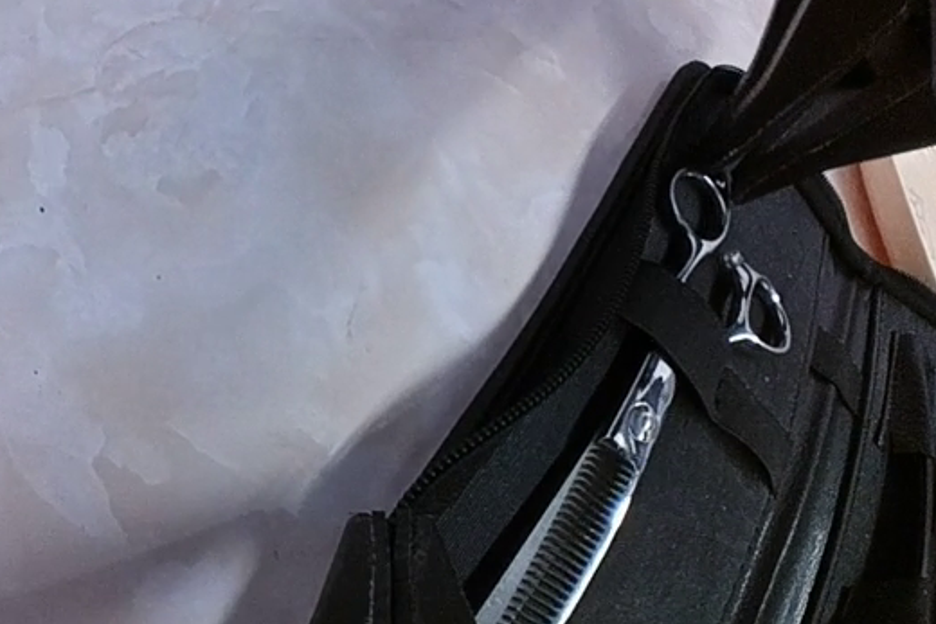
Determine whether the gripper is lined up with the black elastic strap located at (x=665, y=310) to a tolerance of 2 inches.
no
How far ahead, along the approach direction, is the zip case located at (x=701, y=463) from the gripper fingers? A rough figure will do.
1 inch
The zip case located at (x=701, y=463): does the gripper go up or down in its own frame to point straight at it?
down
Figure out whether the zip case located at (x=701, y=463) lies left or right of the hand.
right
